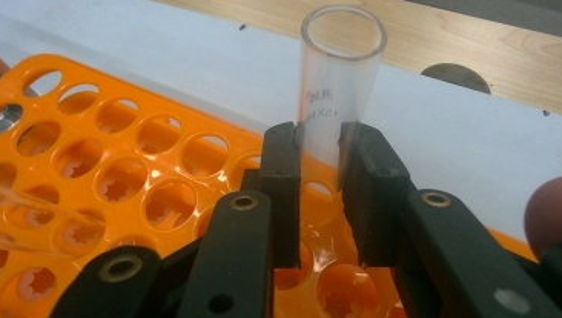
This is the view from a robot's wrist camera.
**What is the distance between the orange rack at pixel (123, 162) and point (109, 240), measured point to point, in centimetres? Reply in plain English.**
approx 3.1 cm

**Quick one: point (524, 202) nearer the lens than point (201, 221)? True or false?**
False

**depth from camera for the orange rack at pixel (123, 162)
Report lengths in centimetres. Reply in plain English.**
Its depth is about 13.1 cm.

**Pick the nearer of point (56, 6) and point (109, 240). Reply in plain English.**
The nearer one is point (109, 240).

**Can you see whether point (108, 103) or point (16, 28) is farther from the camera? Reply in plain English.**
I'd go with point (16, 28).

